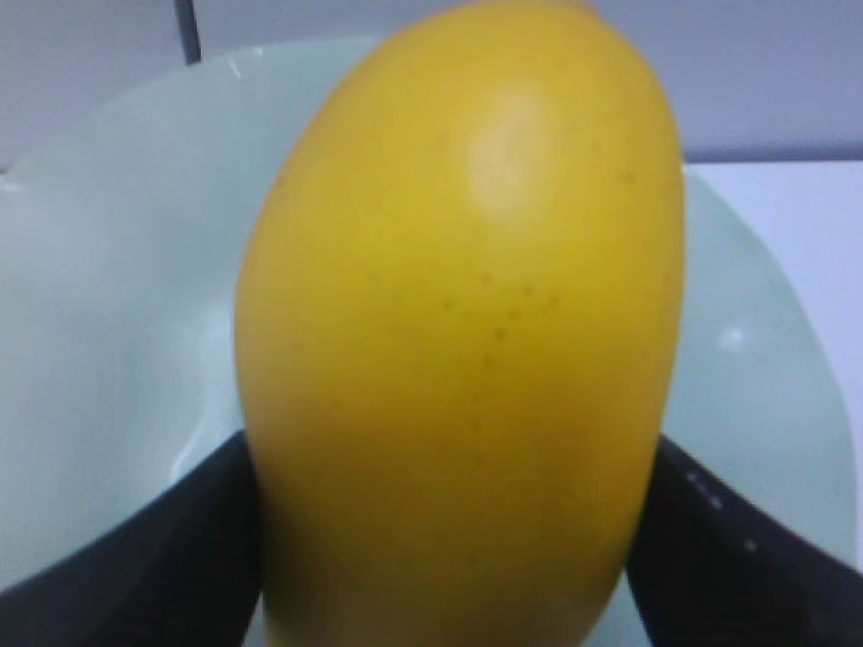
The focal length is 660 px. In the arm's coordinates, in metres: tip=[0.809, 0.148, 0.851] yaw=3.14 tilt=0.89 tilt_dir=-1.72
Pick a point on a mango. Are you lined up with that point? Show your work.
Mango: pixel (457, 325)
Where the gripper would land if lowered straight down: (443, 473)
Error right in the image ≈ -0.009 m, ignoring height (the point only appears right of the landing spot because of the viewpoint)
Error up in the image ≈ 0.003 m
Image right, in the arm's axes = (cos(yaw), sin(yaw)) = (cos(3.14), sin(3.14)) = (-1.000, 0.002)
Image up, in the arm's axes = (-sin(yaw), cos(yaw)) = (-0.002, -1.000)
Move = error right · image right + error up · image up = -0.009 · (-1.000, 0.002) + 0.003 · (-0.002, -1.000) = (0.009, -0.003) m
Target = tip + move = (0.809, 0.148) + (0.009, -0.003) = (0.818, 0.145) m
Length of the move = √(0.009² + (-0.003)²) = 0.009 m
Lined up (within 0.02 m)? 0.009 < 0.02, so yes
